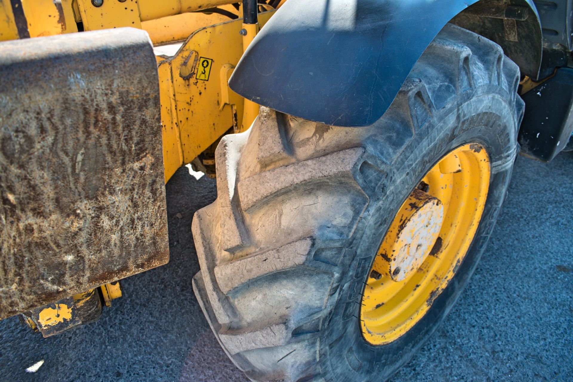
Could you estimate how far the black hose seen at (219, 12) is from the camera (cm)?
160.1
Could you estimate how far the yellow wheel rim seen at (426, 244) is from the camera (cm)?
144.9
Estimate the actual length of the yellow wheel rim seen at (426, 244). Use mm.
536
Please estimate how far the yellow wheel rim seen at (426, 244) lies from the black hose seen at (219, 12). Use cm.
77.9
